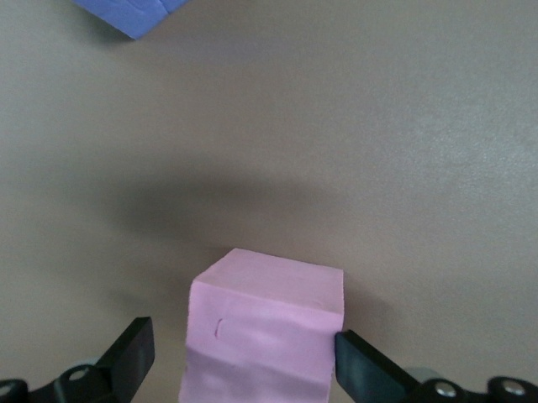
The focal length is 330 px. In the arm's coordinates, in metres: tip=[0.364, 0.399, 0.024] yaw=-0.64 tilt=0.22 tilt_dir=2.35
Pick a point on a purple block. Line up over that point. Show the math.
Purple block: pixel (133, 17)
Going straight down, the gripper lands at: (249, 321)
Offset right in the image: about -0.064 m
Offset up in the image: about 0.158 m
Image right, in the arm's axes = (cos(yaw), sin(yaw)) = (cos(-0.64), sin(-0.64)) = (0.802, -0.597)
Image up, in the arm's axes = (-sin(yaw), cos(yaw)) = (0.597, 0.802)
Move = offset right * image right + offset up * image up = -0.064 * (0.802, -0.597) + 0.158 * (0.597, 0.802) = (0.043, 0.165) m
Target = tip + move = (0.364, 0.399) + (0.043, 0.165) = (0.407, 0.564) m
Distance to move = sqrt(0.043^2 + 0.165^2) = 0.171 m
Lined up before the move (within 0.02 m)? 0.171 >= 0.02, so no
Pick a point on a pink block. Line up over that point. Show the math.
Pink block: pixel (266, 314)
Going straight down, the gripper lands at: (249, 321)
Offset right in the image: about 0.017 m
Offset up in the image: about 0.019 m
Image right, in the arm's axes = (cos(yaw), sin(yaw)) = (cos(-0.64), sin(-0.64)) = (0.802, -0.597)
Image up, in the arm's axes = (-sin(yaw), cos(yaw)) = (0.597, 0.802)
Move = offset right * image right + offset up * image up = 0.017 * (0.802, -0.597) + 0.019 * (0.597, 0.802) = (0.025, 0.005) m
Target = tip + move = (0.364, 0.399) + (0.025, 0.005) = (0.389, 0.404) m
Distance to move = sqrt(0.025^2 + 0.005^2) = 0.025 m
Lined up before the move (within 0.02 m)? 0.025 >= 0.02, so no
